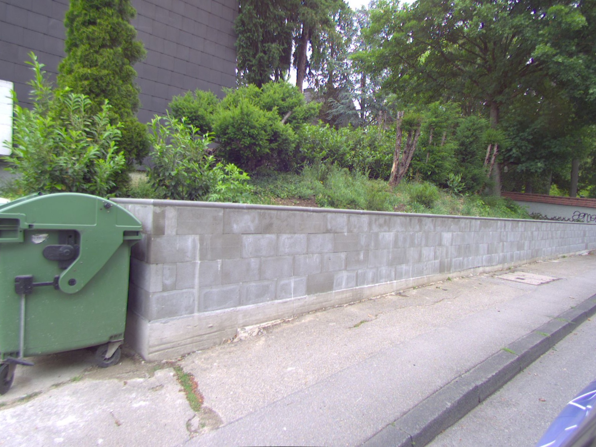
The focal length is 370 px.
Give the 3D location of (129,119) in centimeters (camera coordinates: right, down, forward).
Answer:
(-228, -136, 490)

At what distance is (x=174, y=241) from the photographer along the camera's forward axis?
3.42 meters

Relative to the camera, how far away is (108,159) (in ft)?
13.8

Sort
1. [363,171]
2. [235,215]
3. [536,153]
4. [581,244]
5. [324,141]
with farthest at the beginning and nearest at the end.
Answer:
[536,153], [581,244], [363,171], [324,141], [235,215]

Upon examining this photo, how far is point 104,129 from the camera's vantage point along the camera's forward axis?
4.42 meters

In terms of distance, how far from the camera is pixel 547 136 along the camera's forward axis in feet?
55.1

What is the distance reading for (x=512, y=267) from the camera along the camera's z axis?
9.35m

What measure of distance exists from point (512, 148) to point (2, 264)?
1993 cm

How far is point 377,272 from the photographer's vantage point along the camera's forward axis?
5.61m

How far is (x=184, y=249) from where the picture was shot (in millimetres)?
3466

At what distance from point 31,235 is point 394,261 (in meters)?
4.78

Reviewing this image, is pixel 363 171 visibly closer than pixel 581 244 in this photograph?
Yes

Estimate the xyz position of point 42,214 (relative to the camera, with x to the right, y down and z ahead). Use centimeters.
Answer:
(-185, -6, 261)

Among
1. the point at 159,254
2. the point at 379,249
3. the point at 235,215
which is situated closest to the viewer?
the point at 159,254

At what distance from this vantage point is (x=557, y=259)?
11.6 metres

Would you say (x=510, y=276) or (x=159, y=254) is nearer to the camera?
(x=159, y=254)

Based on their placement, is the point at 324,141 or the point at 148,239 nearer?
the point at 148,239

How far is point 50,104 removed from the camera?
4.20m

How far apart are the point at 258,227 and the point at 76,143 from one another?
2307 millimetres

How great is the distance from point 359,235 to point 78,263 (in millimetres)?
3568

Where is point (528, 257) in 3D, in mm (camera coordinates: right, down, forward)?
(6230, 877, 10279)

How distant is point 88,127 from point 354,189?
5.75 metres

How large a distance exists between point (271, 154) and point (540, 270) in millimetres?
6952
